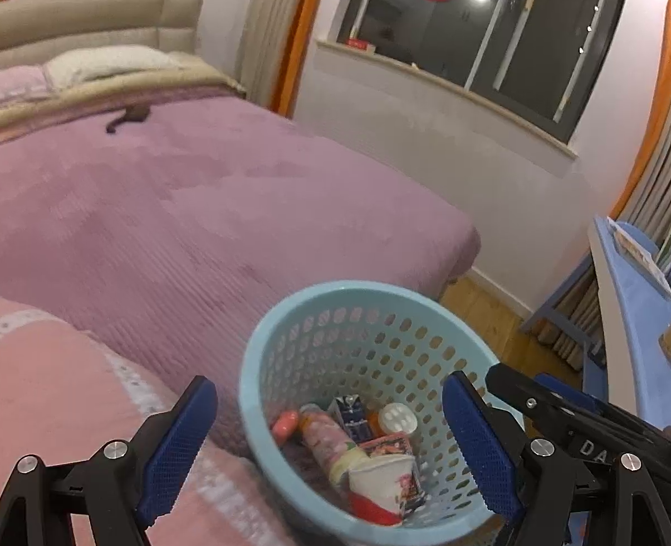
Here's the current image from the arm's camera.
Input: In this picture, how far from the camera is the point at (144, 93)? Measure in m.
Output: 1.175 metres
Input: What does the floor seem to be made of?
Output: The floor seems to be made of wood.
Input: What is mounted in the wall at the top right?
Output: It is a window with a dark frame.
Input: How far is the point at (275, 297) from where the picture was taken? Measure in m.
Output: 0.552 metres
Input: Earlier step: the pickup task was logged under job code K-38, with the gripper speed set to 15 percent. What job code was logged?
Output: The job code logged was K-38.
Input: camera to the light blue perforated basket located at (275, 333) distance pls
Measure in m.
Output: 0.286 metres
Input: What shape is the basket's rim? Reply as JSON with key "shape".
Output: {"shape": "round"}
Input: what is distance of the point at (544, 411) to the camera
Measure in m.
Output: 0.139 metres
